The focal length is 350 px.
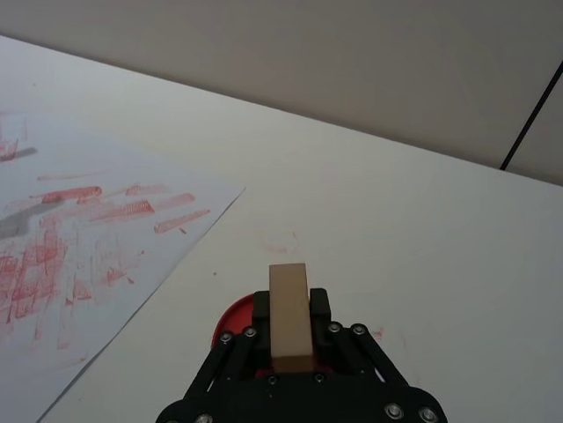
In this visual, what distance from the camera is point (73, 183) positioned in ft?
0.885

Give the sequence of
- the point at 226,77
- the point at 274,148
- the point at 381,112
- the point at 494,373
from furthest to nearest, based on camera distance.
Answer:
the point at 226,77, the point at 381,112, the point at 274,148, the point at 494,373

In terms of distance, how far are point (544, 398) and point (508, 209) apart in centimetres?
15.4

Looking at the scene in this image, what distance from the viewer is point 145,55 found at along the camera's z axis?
43.3 cm

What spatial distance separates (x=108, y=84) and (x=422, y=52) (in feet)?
1.142

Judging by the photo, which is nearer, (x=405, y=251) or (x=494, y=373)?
(x=494, y=373)

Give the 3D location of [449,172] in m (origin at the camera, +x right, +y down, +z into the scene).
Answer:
(0.151, -0.036, 0.311)

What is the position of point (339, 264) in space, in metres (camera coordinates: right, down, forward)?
(0.037, 0.035, 0.229)

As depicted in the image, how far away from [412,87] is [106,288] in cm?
32.1

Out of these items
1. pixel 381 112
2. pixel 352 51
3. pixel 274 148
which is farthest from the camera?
pixel 381 112

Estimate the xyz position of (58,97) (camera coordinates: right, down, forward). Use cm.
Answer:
(-24.5, -12.5, 37.3)

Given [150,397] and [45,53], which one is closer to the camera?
[150,397]

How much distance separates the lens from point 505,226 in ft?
0.874

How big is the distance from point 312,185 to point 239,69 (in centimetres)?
19.6

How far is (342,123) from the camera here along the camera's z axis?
1.278ft

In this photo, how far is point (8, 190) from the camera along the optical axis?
260 millimetres

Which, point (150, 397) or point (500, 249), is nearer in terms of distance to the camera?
point (150, 397)

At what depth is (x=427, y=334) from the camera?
195 mm

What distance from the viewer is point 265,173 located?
0.965 feet

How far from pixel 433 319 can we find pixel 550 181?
24.7 centimetres

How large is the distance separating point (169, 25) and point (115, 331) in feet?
1.173

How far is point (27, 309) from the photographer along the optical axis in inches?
7.48

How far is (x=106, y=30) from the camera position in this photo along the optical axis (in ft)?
1.428
